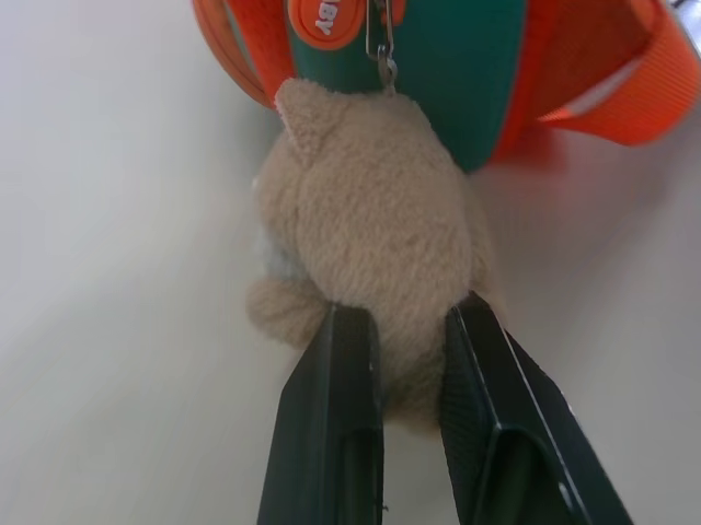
Checking: how far is the tan plush animal @ x=367, y=235 from my camera right now, in millimetres?
Answer: 82 mm
is point x=538, y=59 behind point x=447, y=310 depth-wise
Answer: yes
Please determine whether point x=505, y=362 is closer to the camera than point x=292, y=124.
Answer: yes
From the camera, how far is point x=283, y=213, in millimetres?
Answer: 90 mm
Point x=370, y=240 is how far from the camera, in millimetres?
Answer: 82 mm
How far into the scene is point x=395, y=224, counting from the camera, in millimetres?
Answer: 82 mm
How long would a straight line from point x=447, y=310 to the tan plush animal @ x=367, y=235 be, in millimetres?
Answer: 20 mm
